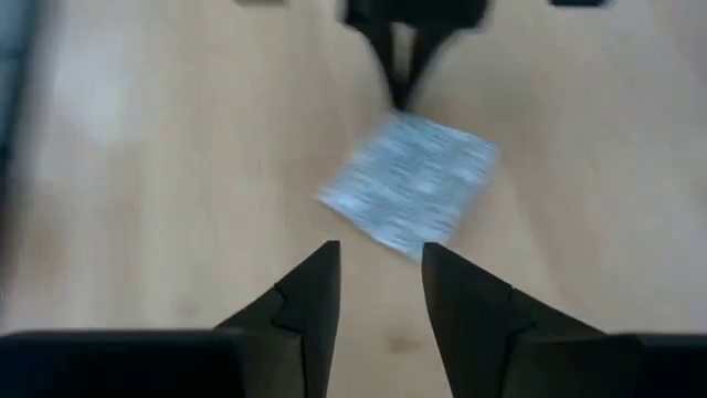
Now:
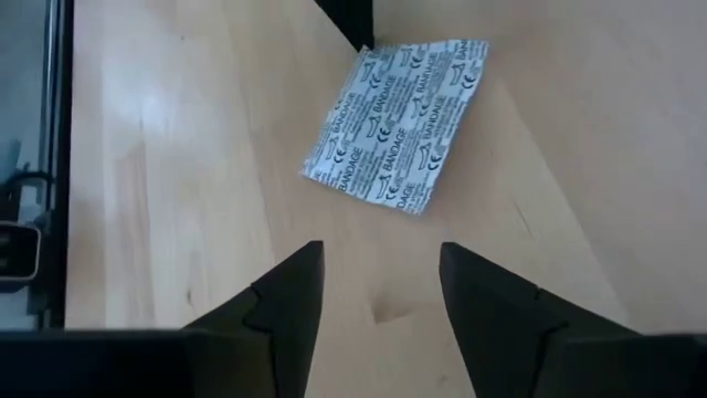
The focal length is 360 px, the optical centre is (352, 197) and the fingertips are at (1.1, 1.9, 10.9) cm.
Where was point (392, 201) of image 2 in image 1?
[403, 248]
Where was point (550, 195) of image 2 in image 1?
[531, 267]
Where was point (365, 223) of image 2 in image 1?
[376, 262]
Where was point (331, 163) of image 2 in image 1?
[352, 199]
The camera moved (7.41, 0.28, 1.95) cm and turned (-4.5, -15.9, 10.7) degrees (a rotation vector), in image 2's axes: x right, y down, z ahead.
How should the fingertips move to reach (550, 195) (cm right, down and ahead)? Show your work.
Same point in image 1: (531, 267)
Lens distortion: small
Corrected for the turn = (531, 267) rotated by (4.5, 15.9, -10.7) degrees = (687, 198)
Parallax in x = 687 - 550 = 137 px
Pixels from centre = 687 - 352 = 335 px
Depth = (focal length * move right - pixels from centre * move ahead) / parallax = (360 * 7.41 - 335 * 1.95) / 137 = (2667.6 - 653.25) / 137 = 2014.35 / 137 = 14.7 cm
Right of the camera = (x - centre x) * depth / focal length = (550 - 352) * 14.7 / 360 = 8.1 cm
Down from the camera = (y - centre y) * depth / focal length = (195 - 197) * 14.7 / 360 = -0.1 cm
From the fingertips = (right, down, depth) - fingertips = (8.1, -0.1, 14.7) - (1.1, 1.9, 10.9) = (7.0, -2.0, 3.8) cm
Between the fingers? no
